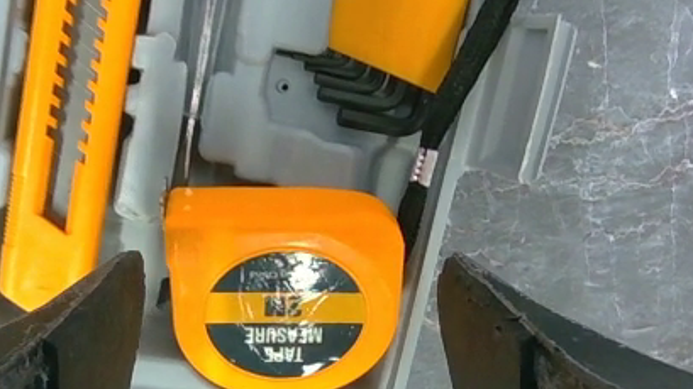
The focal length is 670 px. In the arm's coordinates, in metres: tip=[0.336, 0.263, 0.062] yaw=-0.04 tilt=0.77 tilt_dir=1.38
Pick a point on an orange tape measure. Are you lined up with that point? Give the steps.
Orange tape measure: pixel (285, 291)
Going straight down, the gripper lands at: (283, 260)
Error right in the image: about 0.001 m
Error up in the image: about -0.009 m
Image right, in the arm's axes = (cos(yaw), sin(yaw)) = (cos(-0.04), sin(-0.04)) = (0.999, -0.040)
Image up, in the arm's axes = (-sin(yaw), cos(yaw)) = (0.040, 0.999)
Move = error right * image right + error up * image up = 0.001 * (0.999, -0.040) + (-0.009) * (0.040, 0.999) = (0.001, -0.009) m
Target = tip + move = (0.336, 0.263) + (0.001, -0.009) = (0.337, 0.254) m
Distance to move = sqrt(0.001^2 + (-0.009)^2) = 0.009 m
Lined up (within 0.02 m)? 0.009 < 0.02, so yes
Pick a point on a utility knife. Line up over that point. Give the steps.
Utility knife: pixel (82, 38)
Going straight down, the gripper lands at: (283, 260)
Error right in the image: about -0.046 m
Error up in the image: about 0.053 m
Image right, in the arm's axes = (cos(yaw), sin(yaw)) = (cos(-0.04), sin(-0.04)) = (0.999, -0.040)
Image up, in the arm's axes = (-sin(yaw), cos(yaw)) = (0.040, 0.999)
Move = error right * image right + error up * image up = -0.046 * (0.999, -0.040) + 0.053 * (0.040, 0.999) = (-0.044, 0.055) m
Target = tip + move = (0.336, 0.263) + (-0.044, 0.055) = (0.292, 0.318) m
Distance to move = sqrt((-0.044)^2 + 0.055^2) = 0.070 m
Lined up already (within 0.02 m)? 0.070 >= 0.02, so no
